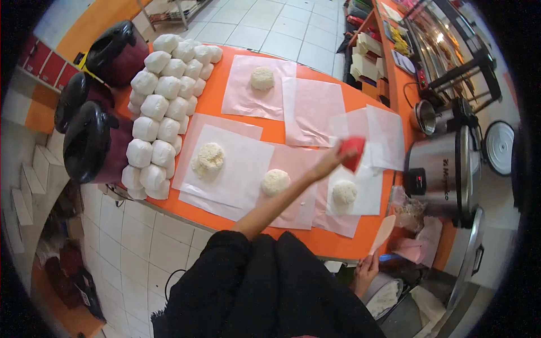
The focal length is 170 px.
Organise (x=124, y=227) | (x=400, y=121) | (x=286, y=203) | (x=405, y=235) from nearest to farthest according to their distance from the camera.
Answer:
(x=286, y=203)
(x=405, y=235)
(x=400, y=121)
(x=124, y=227)

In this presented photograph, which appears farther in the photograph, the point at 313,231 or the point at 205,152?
the point at 313,231

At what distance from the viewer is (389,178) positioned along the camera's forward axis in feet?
1.89

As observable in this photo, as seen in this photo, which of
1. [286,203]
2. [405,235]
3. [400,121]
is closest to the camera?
[286,203]

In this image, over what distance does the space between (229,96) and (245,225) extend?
1.413 feet

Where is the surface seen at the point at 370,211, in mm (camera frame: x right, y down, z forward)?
(420, 165, 554)

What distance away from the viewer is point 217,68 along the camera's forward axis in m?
0.56

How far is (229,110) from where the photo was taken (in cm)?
55.8

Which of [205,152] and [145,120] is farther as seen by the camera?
[205,152]

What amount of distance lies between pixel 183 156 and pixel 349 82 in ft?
5.54

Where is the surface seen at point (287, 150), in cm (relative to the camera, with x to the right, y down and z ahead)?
(8.7, -5.7, 56.4)

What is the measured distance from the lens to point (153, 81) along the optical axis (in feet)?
1.26

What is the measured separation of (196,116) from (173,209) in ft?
1.08

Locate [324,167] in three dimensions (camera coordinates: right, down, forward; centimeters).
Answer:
(14.2, -0.1, 36.9)

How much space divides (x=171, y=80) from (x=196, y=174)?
1.014 ft

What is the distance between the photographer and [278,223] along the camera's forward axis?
1.751ft

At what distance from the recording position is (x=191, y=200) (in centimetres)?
52.5

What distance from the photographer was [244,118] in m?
0.56

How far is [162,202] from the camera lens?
517 millimetres

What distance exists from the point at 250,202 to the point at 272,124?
0.27 metres

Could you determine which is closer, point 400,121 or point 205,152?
point 205,152

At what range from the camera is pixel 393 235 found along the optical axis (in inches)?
20.44

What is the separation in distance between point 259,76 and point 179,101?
0.27 meters
